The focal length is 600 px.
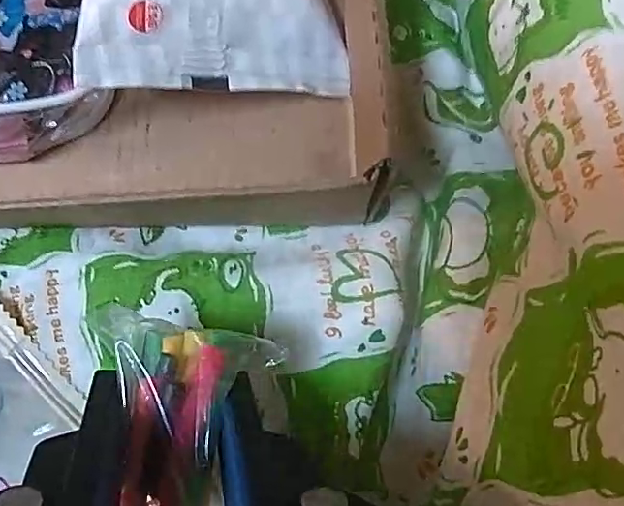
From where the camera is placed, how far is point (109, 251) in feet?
0.462

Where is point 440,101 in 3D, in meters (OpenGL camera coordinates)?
(0.035, 0.039, -0.153)

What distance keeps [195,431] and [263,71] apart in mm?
89

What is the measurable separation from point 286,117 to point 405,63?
0.122 ft

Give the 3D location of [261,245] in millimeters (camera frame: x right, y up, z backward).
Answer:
(-12, 2, -141)

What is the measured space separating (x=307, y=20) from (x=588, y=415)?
0.116m

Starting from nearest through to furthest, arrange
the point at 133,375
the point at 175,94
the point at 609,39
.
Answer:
1. the point at 609,39
2. the point at 133,375
3. the point at 175,94

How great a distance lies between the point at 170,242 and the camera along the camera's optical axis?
141 millimetres

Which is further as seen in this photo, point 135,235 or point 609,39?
point 135,235

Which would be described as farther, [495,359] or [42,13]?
[42,13]

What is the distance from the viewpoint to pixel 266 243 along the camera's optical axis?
141 millimetres

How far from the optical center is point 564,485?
0.247 ft

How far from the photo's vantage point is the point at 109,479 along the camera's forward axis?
83 mm

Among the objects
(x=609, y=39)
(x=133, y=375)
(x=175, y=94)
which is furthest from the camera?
(x=175, y=94)

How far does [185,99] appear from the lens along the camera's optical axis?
6.20 inches

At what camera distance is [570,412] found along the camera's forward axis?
0.260ft

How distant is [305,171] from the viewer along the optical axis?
0.152 meters

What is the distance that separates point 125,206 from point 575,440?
102 mm

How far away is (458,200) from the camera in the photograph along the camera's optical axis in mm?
141

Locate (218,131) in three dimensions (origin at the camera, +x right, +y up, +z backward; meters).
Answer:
(-0.024, 0.032, -0.155)

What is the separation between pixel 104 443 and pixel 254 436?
0.025 meters
